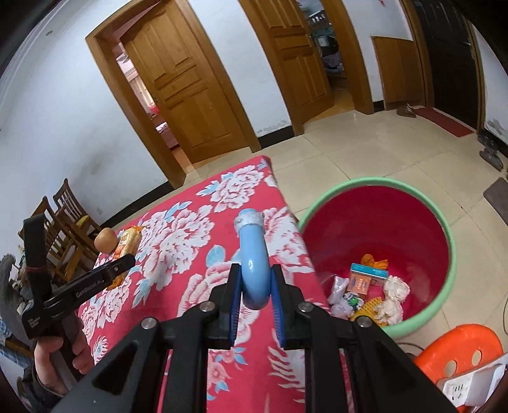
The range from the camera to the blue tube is 4.3 in.
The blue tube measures 0.7 in across.
